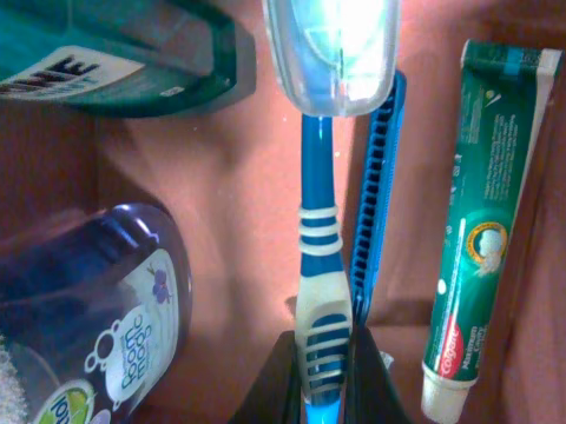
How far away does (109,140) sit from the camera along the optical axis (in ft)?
0.582

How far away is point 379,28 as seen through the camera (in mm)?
80

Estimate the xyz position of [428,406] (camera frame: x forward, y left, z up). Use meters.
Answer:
(0.156, -0.061, -0.082)

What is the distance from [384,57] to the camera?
0.083 m

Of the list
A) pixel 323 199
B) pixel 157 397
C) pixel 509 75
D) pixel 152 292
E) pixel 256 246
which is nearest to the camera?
pixel 323 199

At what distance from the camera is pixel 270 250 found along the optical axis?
172mm

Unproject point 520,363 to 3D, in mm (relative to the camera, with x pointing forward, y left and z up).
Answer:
(145, -94, -60)

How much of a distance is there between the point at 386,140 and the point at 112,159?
0.402 feet

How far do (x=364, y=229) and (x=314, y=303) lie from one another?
0.069 meters

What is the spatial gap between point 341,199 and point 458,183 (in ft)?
0.152

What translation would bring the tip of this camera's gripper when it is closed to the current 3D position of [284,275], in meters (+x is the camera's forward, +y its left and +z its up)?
(0.079, 0.005, 0.006)

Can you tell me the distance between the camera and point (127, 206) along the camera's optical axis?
0.177 meters

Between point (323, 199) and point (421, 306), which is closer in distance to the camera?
point (323, 199)

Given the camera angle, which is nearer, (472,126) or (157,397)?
(472,126)

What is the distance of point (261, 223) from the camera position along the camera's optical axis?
0.171 meters

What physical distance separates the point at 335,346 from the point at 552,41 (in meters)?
0.132

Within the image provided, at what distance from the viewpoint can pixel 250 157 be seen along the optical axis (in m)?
0.165

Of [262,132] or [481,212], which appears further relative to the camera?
[262,132]

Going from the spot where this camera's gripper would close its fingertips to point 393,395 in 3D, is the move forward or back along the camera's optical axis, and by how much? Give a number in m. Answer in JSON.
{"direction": "back", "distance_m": 0.033}

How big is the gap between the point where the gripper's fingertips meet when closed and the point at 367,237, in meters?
0.070

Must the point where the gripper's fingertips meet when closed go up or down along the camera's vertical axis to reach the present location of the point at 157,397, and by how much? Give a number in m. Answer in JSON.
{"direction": "down", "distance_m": 0.062}

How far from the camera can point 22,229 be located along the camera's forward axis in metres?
0.145

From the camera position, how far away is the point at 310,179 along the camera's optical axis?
3.62 inches

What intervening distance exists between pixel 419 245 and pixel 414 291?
0.068 ft

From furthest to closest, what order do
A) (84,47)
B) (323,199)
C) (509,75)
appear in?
(509,75) > (323,199) > (84,47)

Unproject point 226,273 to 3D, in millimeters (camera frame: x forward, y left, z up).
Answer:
(180, 26, -29)

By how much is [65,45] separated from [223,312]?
0.140 metres
